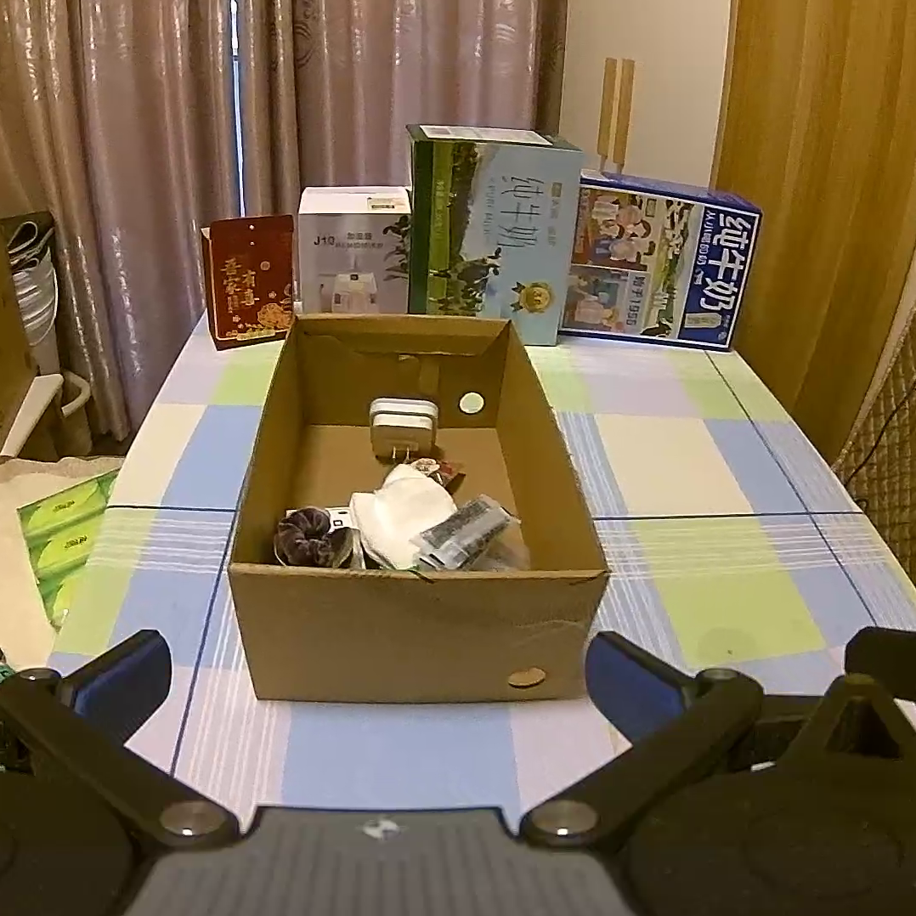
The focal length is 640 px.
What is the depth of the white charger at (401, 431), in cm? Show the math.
True size ≈ 6.2 cm
Endpoints: (370, 431), (437, 431)
Apparent size = 437 − 370 = 67 px
Distance = focal length × true size ÷ apparent size = 640 × 6.2 ÷ 67 = 59.2 cm
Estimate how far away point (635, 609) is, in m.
0.48
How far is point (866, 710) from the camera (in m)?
0.07
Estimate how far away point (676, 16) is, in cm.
74.7
